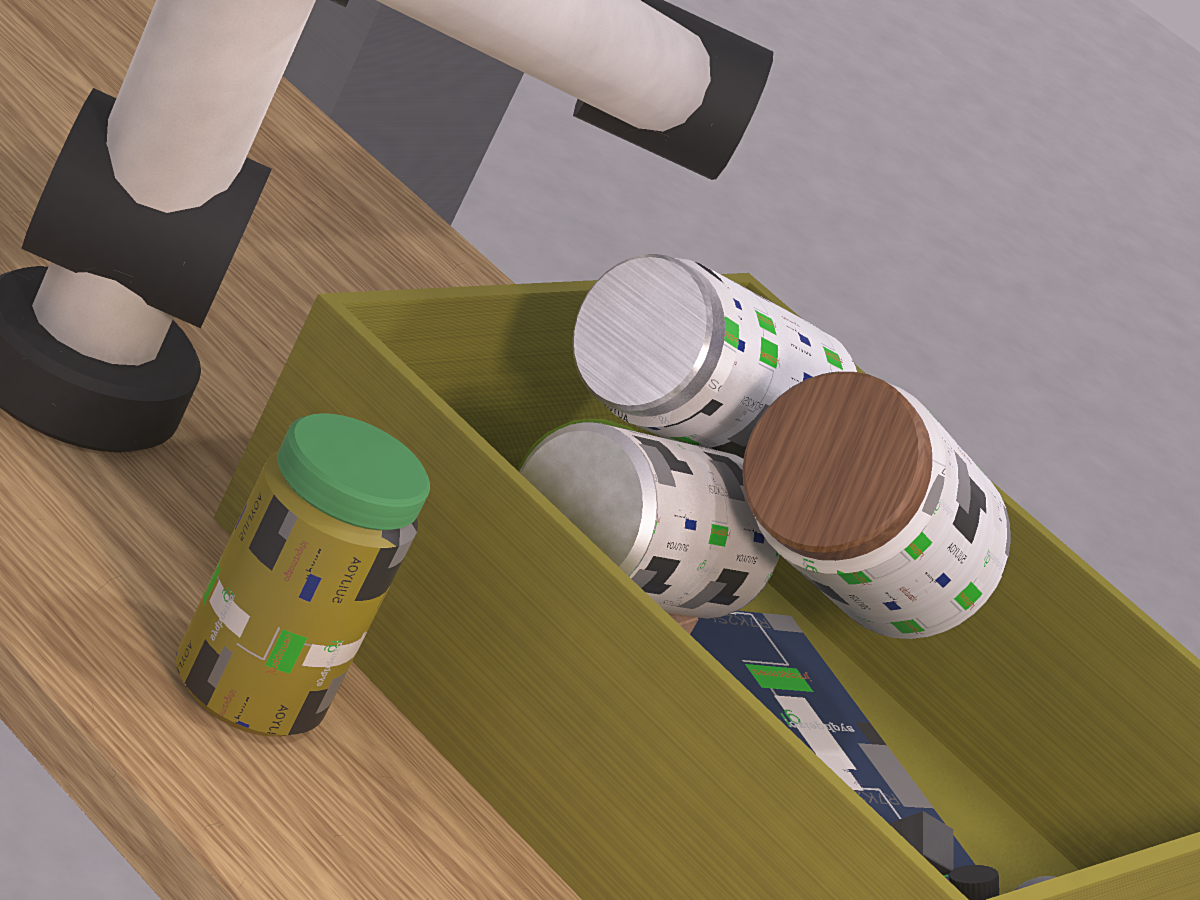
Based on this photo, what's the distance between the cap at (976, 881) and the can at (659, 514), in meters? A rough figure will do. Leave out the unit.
0.2
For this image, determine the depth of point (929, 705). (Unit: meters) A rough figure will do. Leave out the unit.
1.6
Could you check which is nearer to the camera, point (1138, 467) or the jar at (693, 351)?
jar at (693, 351)
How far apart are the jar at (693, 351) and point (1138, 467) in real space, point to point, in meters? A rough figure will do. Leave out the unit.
3.0
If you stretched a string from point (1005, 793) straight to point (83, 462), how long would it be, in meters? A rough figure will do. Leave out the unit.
0.5
